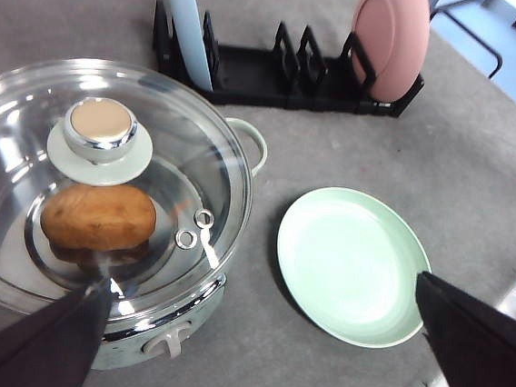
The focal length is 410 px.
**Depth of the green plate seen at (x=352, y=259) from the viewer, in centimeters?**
52.0

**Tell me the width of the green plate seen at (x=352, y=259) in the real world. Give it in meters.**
0.202

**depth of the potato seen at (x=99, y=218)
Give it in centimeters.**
34.7

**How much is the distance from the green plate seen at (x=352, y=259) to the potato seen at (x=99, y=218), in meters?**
0.308

